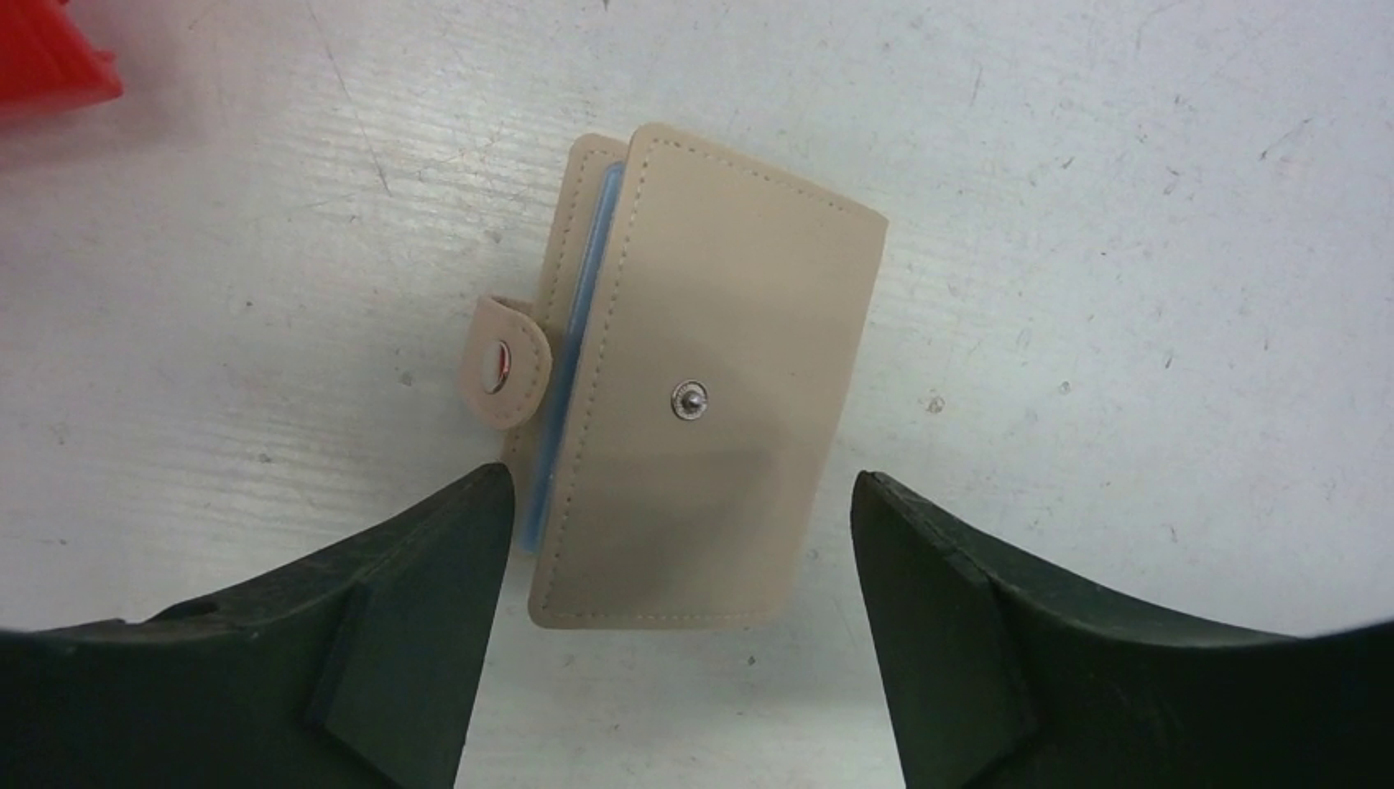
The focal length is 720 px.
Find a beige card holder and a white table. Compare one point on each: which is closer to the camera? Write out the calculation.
Beige card holder: pixel (724, 313), depth ≈ 15.3 cm
White table: pixel (1118, 247), depth ≈ 20.9 cm
Compare the depths: 15.3 < 20.9
Answer: beige card holder
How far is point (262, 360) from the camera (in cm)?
16.0
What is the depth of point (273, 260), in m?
0.16
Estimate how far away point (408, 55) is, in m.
0.16
